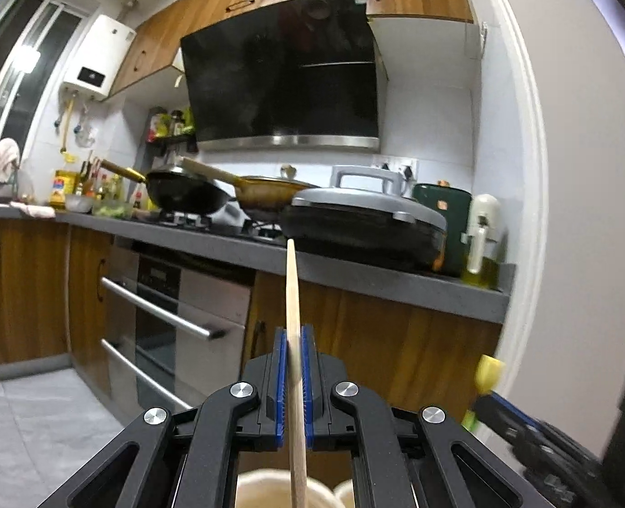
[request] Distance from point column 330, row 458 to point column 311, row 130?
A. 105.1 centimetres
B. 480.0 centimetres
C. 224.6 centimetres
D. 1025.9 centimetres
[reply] A
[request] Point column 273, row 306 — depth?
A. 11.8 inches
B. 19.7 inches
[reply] B
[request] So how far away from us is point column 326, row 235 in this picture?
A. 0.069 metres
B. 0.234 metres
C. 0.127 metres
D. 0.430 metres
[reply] D
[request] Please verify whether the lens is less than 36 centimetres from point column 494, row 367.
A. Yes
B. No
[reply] A
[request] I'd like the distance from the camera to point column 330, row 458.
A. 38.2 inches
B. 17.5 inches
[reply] B
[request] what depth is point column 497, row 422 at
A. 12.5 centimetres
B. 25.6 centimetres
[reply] A
